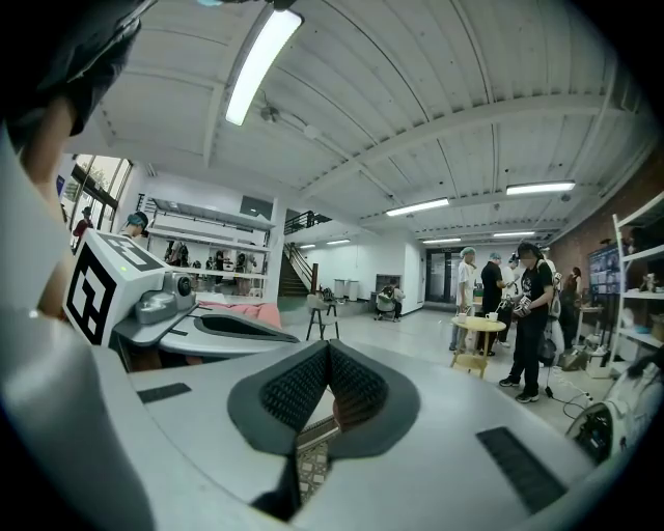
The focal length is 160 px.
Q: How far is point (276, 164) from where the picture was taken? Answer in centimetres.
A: approx. 244.2 cm
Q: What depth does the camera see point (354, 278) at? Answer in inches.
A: approx. 232.5 in
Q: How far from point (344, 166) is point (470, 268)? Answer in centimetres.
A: approx. 260.9 cm
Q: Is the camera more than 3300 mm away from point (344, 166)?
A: no
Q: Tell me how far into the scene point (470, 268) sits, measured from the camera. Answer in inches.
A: approx. 79.3 in
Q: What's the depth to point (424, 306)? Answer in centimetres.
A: approx. 572.7 cm
